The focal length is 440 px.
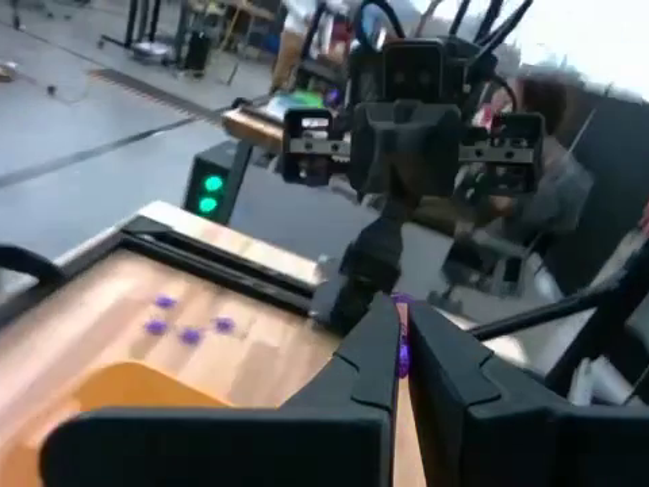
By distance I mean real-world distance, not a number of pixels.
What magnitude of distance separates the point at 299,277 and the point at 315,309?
3.83 inches

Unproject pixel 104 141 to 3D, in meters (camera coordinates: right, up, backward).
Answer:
(-1.554, 0.726, -3.254)

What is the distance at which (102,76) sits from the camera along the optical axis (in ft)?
14.896

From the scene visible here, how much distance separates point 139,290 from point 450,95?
1.600ft

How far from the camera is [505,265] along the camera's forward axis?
198.8 cm

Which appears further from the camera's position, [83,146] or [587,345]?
[83,146]

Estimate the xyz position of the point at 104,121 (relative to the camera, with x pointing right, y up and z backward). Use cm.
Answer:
(-171.0, 95.8, -357.9)

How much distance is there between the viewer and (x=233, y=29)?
5564mm

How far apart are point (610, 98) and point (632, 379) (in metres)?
2.258

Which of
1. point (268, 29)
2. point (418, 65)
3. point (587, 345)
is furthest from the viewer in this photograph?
point (268, 29)

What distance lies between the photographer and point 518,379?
6.3 centimetres

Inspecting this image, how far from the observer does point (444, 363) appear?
7.0 centimetres

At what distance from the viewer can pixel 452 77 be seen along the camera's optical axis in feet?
1.064

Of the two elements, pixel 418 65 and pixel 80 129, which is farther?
pixel 80 129

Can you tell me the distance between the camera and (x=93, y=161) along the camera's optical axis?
9.618ft

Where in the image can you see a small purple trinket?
[402,352]

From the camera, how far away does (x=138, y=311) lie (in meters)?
0.583

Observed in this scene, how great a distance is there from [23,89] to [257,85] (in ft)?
8.897
